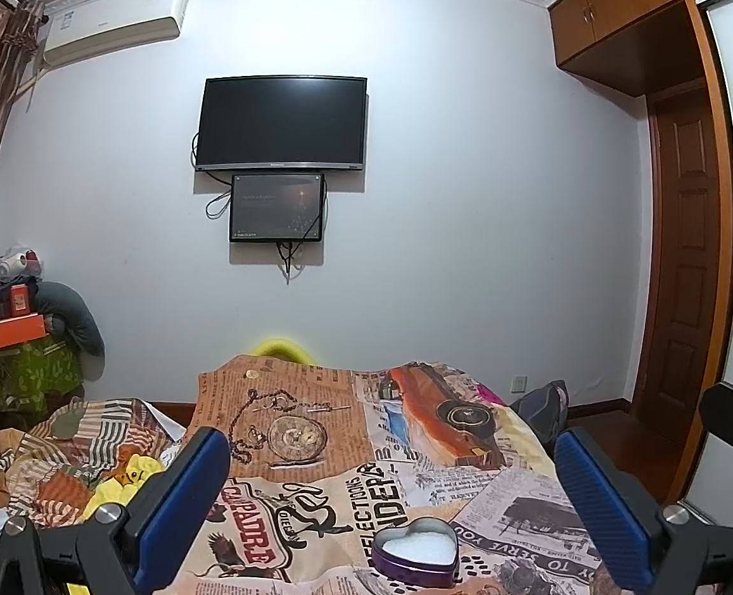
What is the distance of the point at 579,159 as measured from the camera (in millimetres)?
1772

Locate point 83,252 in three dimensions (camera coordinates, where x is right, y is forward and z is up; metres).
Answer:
(-1.341, 1.480, 0.231)

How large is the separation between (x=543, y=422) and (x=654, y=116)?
190.9 cm

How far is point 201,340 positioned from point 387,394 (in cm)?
99.1

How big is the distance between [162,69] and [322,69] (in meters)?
0.785

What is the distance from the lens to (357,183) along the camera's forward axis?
1642 mm

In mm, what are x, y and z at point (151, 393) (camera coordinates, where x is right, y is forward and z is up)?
(-1031, 1607, -437)

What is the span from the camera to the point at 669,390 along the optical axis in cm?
161.0

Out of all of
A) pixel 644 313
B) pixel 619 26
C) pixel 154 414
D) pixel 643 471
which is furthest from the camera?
pixel 644 313

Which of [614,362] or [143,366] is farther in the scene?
[614,362]

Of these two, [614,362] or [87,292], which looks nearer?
[87,292]

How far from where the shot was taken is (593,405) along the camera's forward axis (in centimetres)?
199.4

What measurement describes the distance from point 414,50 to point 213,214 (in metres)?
1.199

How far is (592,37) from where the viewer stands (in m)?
1.338

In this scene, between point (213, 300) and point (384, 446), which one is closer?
point (384, 446)

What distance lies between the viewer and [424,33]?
1586 mm

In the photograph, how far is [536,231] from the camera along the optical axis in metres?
1.783

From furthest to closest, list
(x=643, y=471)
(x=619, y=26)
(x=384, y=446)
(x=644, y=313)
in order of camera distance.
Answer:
(x=644, y=313) > (x=643, y=471) > (x=619, y=26) > (x=384, y=446)

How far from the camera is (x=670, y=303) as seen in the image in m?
1.660

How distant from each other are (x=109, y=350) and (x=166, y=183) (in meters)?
0.816

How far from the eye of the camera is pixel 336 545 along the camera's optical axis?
1.290 ft

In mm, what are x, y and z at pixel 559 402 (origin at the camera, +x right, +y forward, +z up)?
(909, 1627, -488)

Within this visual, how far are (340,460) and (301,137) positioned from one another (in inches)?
50.80
